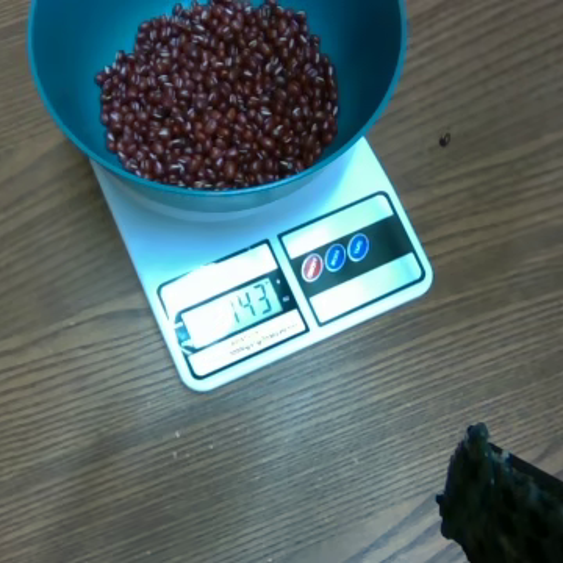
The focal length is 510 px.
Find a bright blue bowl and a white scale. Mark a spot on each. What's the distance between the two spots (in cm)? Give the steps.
Bright blue bowl: at (78, 30), depth ≈ 25.8 cm
White scale: at (266, 279), depth ≈ 28.1 cm
Difference in the image plane ≈ 16.0 cm
Depth difference = 28.1 - 25.8 = 2.3 cm
Straight-line distance = √(difference in the image plane² + depth difference²) = √(16.0² + 2.3²) = 16.2 cm
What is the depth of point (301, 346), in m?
0.277
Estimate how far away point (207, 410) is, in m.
0.282
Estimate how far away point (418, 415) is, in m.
0.280
